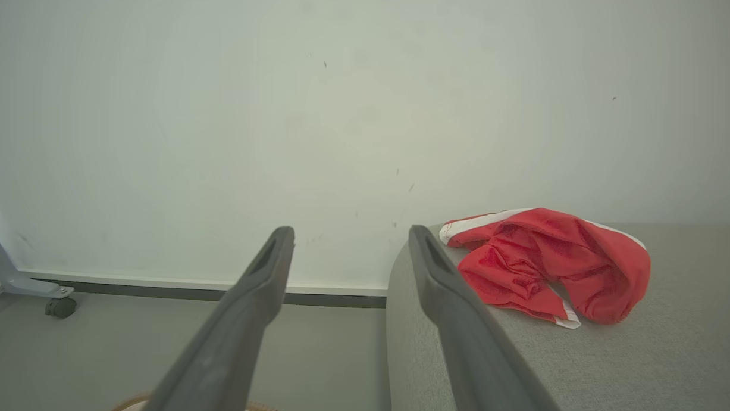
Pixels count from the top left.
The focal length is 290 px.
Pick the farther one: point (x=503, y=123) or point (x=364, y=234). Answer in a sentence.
Out of point (x=503, y=123) and point (x=364, y=234), the one further from the camera is point (x=364, y=234).
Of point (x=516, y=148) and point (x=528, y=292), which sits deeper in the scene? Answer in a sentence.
Comparing how far point (x=516, y=148) and point (x=528, y=292) are from the camera, the farther is point (x=516, y=148).
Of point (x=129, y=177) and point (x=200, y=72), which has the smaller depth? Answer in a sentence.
In the depth comparison of point (x=129, y=177) and point (x=200, y=72), the closer one is point (x=200, y=72).
